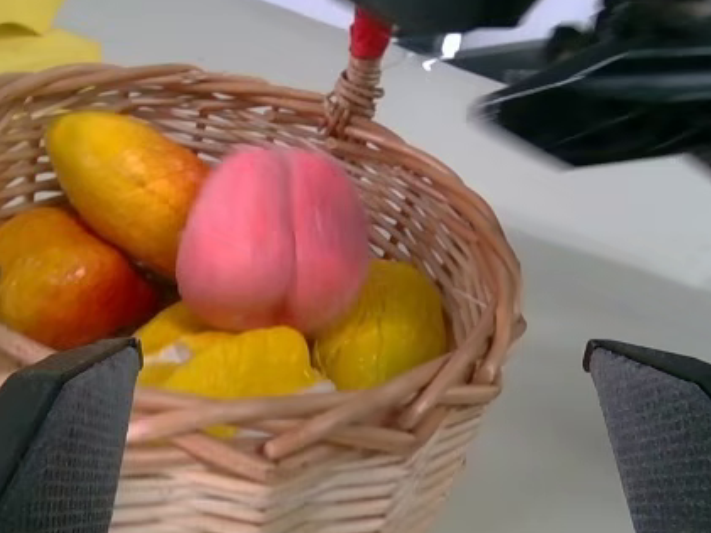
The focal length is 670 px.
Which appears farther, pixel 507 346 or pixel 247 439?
pixel 507 346

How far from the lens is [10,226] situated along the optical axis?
0.818 feet

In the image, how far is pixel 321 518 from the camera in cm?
16.0

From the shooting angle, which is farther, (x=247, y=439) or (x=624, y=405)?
(x=247, y=439)

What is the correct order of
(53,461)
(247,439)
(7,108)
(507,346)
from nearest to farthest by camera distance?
(53,461) < (247,439) < (507,346) < (7,108)

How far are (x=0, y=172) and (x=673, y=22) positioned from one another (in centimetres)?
22.9

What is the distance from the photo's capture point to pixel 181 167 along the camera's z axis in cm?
24.7

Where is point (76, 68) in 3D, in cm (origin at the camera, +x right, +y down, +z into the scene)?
(-10.8, -7.7, 25.5)

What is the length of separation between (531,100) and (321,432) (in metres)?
0.083

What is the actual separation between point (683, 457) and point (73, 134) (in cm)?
22.4

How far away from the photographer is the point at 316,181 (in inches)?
9.12

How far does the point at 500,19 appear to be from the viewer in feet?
0.745

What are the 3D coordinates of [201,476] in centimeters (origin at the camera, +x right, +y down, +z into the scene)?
(-3.2, 4.4, 13.5)

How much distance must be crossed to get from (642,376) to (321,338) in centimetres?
15.7

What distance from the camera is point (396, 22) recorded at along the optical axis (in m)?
0.216

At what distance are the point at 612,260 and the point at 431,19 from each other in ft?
0.975

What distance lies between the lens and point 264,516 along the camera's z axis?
0.476 feet

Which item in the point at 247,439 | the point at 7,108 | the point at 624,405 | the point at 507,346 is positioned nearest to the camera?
the point at 624,405

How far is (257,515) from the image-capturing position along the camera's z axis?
0.471ft

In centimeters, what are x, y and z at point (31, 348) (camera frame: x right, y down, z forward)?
(-6.6, 1.7, 13.0)

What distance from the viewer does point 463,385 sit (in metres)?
0.167

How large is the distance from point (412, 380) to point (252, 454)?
0.140 feet

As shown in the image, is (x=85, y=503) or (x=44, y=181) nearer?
(x=85, y=503)
